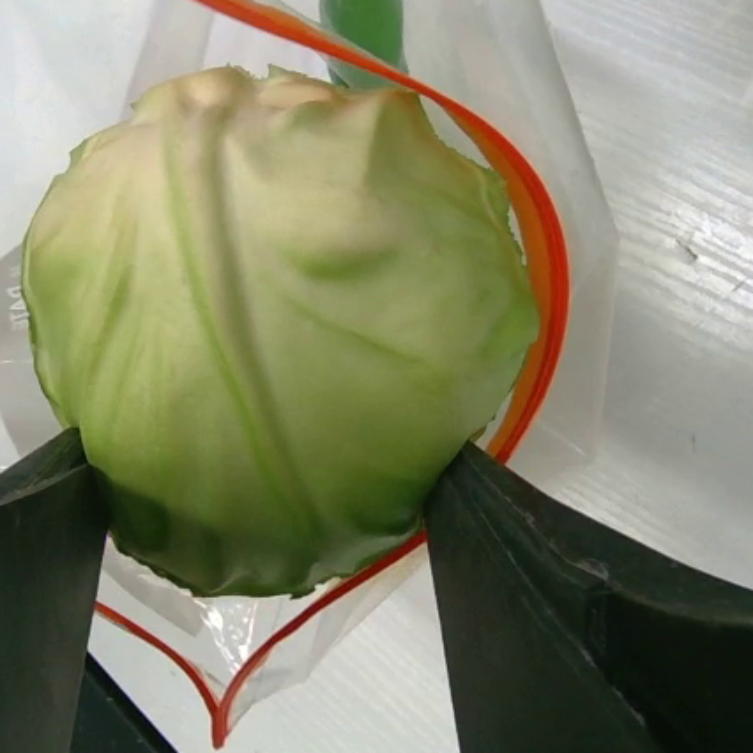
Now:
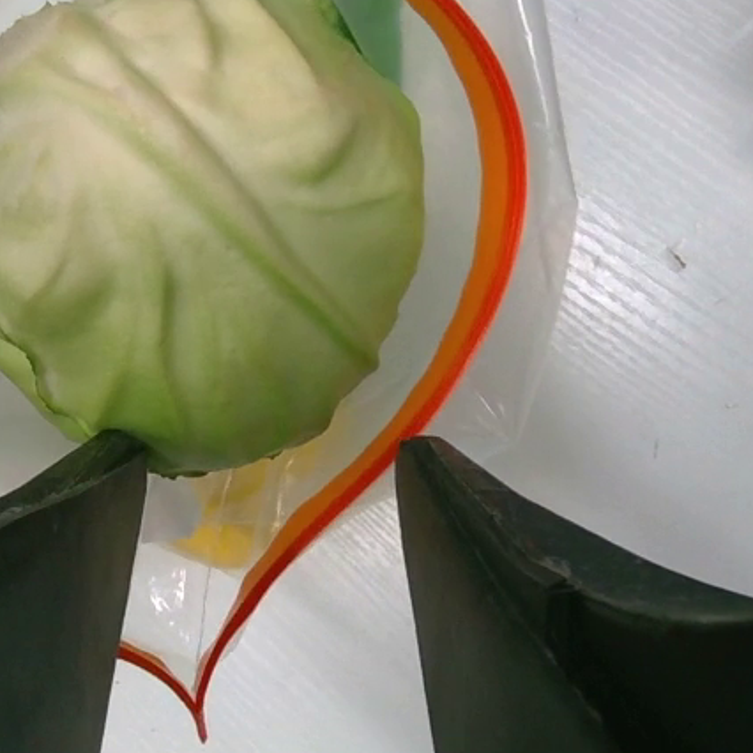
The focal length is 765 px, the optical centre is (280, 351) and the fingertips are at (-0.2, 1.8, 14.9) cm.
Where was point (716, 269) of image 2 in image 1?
[729, 255]
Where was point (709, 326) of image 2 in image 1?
[730, 313]
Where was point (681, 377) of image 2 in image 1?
[709, 367]
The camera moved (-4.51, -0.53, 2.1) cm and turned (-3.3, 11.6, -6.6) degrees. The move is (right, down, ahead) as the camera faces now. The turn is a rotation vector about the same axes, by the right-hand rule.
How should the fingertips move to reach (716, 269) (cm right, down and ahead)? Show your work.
Same point in image 1: (729, 255)
Lens distortion: small
Corrected for the turn = (729, 255) rotated by (3.3, -11.6, 6.6) degrees = (552, 260)
Disparity in x = 552 - 716 = -164 px
Pixels from centre = 552 - 280 = 272 px
Depth = (focal length · move right - pixels from centre · move ahead) / disparity = (765 · (-4.51) - 272 · 2.1) / (-164) = (-3450.15 - 571.2) / (-164) = -4021.35 / (-164) = 24.5 cm
Right of the camera ≈ 14.1 cm
Down from the camera ≈ -2.7 cm
Offset = (right, down, depth) - fingertips = (14.1, -2.7, 24.5) - (-0.2, 1.8, 14.9) = (14.3, -4.5, 9.6) cm
If I closed now, would that point be between the fingertips? no
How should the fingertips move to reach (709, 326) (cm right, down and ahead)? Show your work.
Same point in image 1: (730, 313)
Lens distortion: small
Corrected for the turn = (730, 313) rotated by (3.3, -11.6, 6.6) degrees = (546, 313)
Disparity in x = 546 - 709 = -163 px
Pixels from centre = 546 - 280 = 266 px
Depth = (focal length · move right - pixels from centre · move ahead) / disparity = (765 · (-4.51) - 266 · 2.1) / (-163) = (-3450.15 - 558.6) / (-163) = -4008.75 / (-163) = 24.6 cm
Right of the camera = (x - centre x) · depth / focal length = (709 - 280) · 24.6 / 765 = 13.8 cm
Down from the camera = (y - centre y) · depth / focal length = (326 - 351) · 24.6 / 765 = -0.8 cm
Offset = (right, down, depth) - fingertips = (13.8, -0.8, 24.6) - (-0.2, 1.8, 14.9) = (14.0, -2.6, 9.7) cm
If I closed now, would that point be between the fingertips? no
